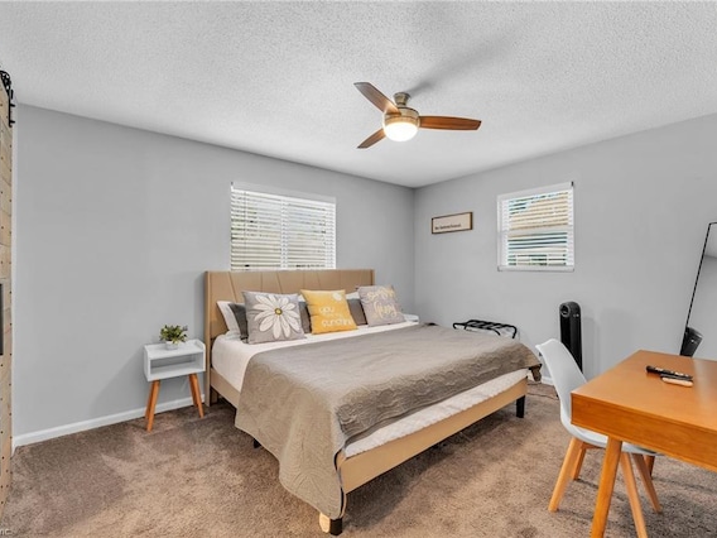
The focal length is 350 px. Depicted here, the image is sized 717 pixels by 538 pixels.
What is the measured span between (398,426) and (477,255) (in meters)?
3.03

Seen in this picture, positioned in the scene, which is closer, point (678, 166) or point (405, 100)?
point (405, 100)

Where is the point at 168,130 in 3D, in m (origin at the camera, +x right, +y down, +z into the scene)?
(-1.67, -1.22, 3.19)

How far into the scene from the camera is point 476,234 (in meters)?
4.50

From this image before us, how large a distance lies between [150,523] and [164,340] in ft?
4.97

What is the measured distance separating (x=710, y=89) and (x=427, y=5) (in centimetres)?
223

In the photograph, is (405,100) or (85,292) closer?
(405,100)

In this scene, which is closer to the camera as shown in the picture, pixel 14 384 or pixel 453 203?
pixel 14 384

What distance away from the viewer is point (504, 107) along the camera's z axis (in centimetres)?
268

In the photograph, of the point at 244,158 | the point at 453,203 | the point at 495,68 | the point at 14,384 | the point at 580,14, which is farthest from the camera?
the point at 453,203

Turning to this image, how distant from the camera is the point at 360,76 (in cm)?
224

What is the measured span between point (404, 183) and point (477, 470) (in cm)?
384

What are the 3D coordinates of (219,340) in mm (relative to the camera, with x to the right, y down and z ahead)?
(-1244, 641, 3227)

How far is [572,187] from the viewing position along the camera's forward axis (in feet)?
11.9

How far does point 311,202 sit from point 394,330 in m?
1.86

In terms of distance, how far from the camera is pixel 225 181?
3.62 metres

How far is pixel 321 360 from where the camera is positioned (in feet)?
7.85

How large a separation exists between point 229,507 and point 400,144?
125 inches

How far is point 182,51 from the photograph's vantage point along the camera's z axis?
204 centimetres

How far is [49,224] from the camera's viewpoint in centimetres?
279

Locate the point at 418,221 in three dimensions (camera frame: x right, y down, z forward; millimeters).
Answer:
(921, -717, 5340)

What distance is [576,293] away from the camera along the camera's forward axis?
358 cm

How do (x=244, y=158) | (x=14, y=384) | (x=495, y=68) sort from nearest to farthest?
(x=495, y=68) < (x=14, y=384) < (x=244, y=158)
